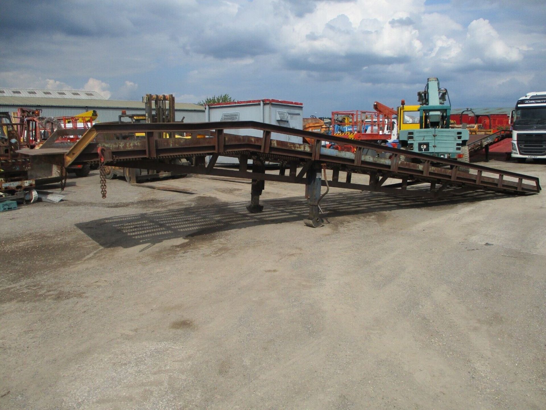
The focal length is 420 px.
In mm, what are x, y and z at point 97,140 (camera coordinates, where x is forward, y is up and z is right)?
(5508, 834, -2290)

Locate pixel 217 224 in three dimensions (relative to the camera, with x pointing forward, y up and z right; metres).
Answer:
(8.38, -0.39, -1.10)

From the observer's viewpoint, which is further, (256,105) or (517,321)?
(256,105)

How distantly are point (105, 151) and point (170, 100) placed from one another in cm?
766

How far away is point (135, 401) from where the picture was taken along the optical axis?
305 cm

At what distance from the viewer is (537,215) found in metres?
8.95

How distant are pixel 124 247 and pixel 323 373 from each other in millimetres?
4580

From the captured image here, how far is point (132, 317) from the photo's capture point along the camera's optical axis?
434 cm

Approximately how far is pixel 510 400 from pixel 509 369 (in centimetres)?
43

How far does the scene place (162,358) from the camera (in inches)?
141

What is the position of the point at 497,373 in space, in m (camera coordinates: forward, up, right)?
(3.40, -1.35, 1.81)

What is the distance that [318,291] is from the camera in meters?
4.91

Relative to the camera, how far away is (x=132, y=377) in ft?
10.9

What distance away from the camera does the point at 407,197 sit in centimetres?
1160

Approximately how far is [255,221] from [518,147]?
15796 mm

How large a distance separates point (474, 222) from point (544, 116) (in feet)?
43.7

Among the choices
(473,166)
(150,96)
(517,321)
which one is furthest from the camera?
(150,96)

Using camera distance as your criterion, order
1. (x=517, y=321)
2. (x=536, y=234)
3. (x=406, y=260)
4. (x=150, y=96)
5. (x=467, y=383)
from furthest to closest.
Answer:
(x=150, y=96)
(x=536, y=234)
(x=406, y=260)
(x=517, y=321)
(x=467, y=383)

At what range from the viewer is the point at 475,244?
6875 mm

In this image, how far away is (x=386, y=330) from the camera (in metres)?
4.04

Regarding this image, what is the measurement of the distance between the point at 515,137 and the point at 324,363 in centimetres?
1936

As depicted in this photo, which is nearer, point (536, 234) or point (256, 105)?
point (536, 234)

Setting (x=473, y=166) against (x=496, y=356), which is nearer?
(x=496, y=356)
